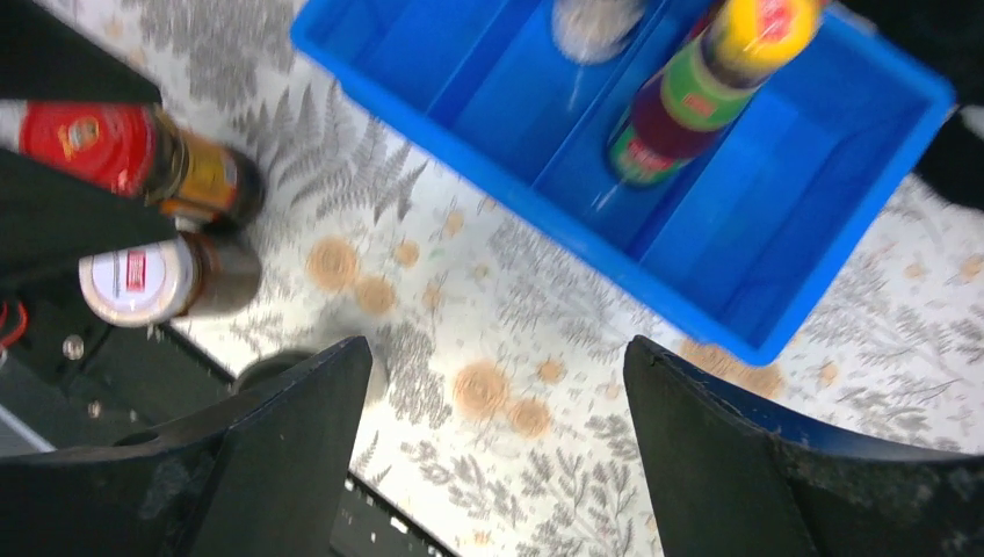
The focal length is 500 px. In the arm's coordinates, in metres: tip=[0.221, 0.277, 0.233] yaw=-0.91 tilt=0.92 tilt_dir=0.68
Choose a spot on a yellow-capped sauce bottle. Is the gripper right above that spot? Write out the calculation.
Yellow-capped sauce bottle: at (696, 105)
Spot straight below the gripper: (508, 321)
Error right in the picture ~ 0.090 m
Error up in the picture ~ 0.102 m
Picture right, in the arm's axes = (cos(yaw), sin(yaw)) = (cos(-0.91), sin(-0.91)) = (0.614, -0.790)
Picture up, in the arm's axes = (-sin(yaw), cos(yaw)) = (0.790, 0.614)
Move = error right * picture right + error up * picture up = 0.090 * (0.614, -0.790) + 0.102 * (0.790, 0.614) = (0.136, -0.008) m
Goal = tip + move = (0.221, 0.277) + (0.136, -0.008) = (0.357, 0.269) m
Length of the move = sqrt(0.136**2 + (-0.008)**2) = 0.136 m
Lined up (within 0.02 m)? 0.136 >= 0.02, so no
